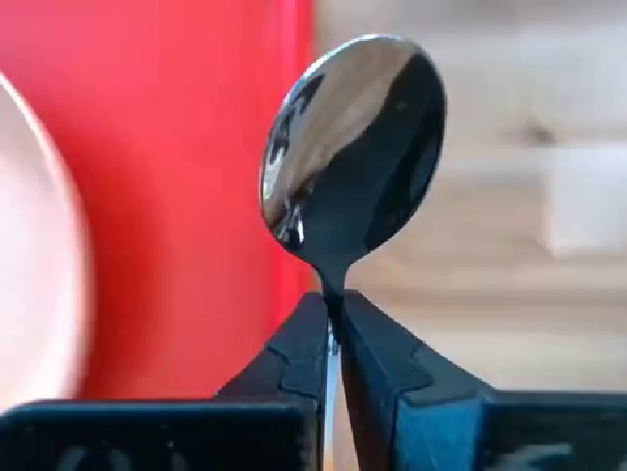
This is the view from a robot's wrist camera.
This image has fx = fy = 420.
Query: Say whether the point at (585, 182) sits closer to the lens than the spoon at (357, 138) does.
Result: Nope.
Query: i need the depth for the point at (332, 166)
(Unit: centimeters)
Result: 9.7 cm.
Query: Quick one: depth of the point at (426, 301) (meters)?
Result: 0.187 m.
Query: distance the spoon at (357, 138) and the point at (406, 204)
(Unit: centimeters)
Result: 2.3 cm.
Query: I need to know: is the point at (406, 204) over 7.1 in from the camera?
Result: Nope.
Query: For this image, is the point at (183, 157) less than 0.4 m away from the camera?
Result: Yep.
